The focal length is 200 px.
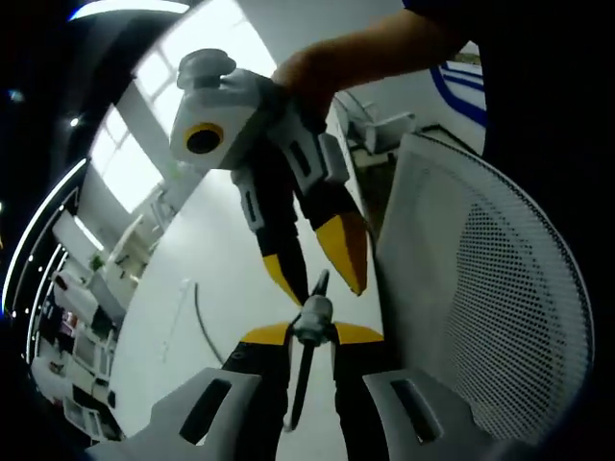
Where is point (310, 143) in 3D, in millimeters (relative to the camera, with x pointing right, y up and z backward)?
(0, 51, -108)

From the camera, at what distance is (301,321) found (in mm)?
111

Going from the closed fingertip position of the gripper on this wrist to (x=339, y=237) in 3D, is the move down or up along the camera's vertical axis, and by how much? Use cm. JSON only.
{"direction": "up", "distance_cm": 5.6}

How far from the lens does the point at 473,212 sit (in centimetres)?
13.5

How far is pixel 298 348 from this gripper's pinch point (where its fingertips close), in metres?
0.24

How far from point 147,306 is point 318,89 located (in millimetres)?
940

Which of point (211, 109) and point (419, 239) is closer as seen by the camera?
point (211, 109)

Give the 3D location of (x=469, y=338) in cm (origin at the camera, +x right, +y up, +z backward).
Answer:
(16.1, -10.8, -13.8)

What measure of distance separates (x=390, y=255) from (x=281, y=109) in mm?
267

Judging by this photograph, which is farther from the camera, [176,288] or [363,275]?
[176,288]

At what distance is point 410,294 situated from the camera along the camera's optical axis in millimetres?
255

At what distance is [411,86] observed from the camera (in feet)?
5.52

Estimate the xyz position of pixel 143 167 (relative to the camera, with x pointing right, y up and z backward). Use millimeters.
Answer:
(-2601, 1013, -2243)

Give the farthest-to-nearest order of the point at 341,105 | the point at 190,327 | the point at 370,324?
the point at 341,105 > the point at 190,327 > the point at 370,324

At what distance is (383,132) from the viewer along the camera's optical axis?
1110 mm

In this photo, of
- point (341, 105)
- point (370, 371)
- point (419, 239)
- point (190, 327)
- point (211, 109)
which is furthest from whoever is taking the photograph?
point (341, 105)

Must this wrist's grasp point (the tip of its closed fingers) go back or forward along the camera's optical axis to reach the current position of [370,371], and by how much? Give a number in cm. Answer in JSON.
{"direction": "back", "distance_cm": 5.5}

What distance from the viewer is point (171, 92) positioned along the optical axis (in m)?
1.62

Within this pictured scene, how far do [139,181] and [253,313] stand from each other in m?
3.52

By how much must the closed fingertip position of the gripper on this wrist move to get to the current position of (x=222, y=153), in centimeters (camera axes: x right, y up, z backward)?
(-6.8, 11.6, -1.4)

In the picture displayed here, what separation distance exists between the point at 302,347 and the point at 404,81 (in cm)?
258.0

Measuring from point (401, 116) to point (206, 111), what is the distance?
1295mm

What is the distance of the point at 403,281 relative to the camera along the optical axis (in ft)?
0.89

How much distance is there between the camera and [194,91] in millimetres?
81

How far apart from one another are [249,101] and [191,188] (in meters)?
1.63

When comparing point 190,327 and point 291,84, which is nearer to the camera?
point 291,84

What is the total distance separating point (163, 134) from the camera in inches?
76.10
